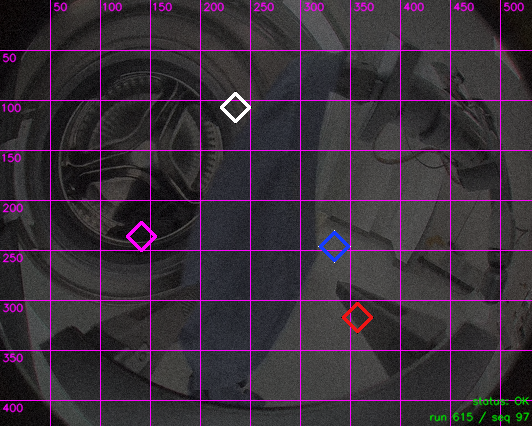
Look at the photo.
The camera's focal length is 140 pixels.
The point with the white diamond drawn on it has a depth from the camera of eighteen centimetres.
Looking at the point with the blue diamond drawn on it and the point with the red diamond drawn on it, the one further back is the point with the blue diamond drawn on it.
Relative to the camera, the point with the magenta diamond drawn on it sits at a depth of twenty-one centimetres.
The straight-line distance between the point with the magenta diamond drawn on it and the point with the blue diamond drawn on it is one hundred forty-seven centimetres.
